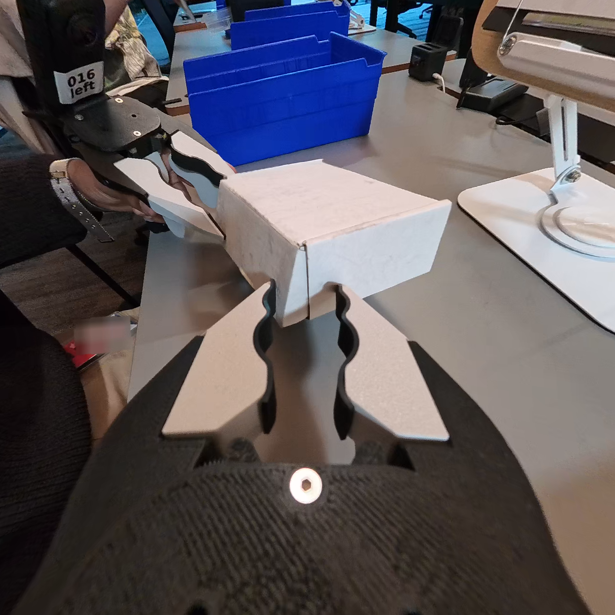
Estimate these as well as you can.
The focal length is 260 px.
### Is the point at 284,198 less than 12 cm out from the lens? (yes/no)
No.

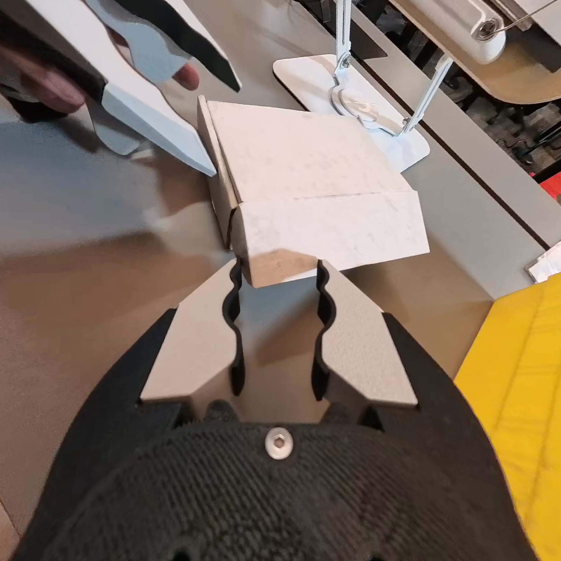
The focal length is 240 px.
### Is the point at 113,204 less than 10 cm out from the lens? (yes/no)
No.

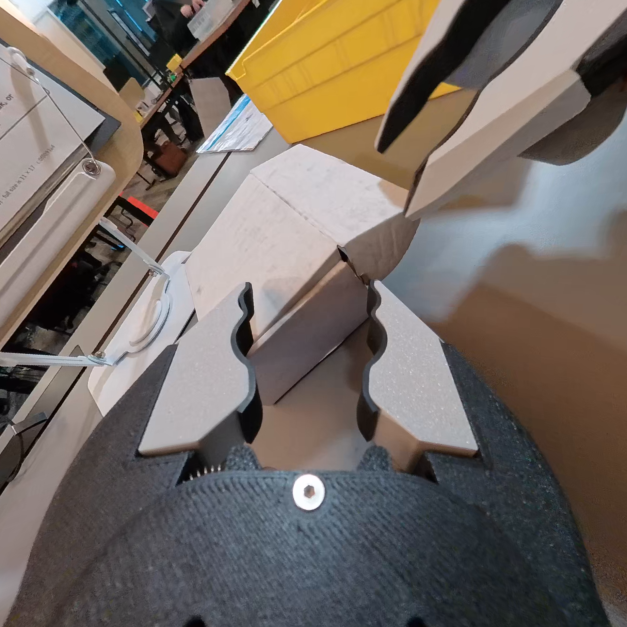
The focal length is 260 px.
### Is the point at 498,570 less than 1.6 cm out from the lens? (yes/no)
No.

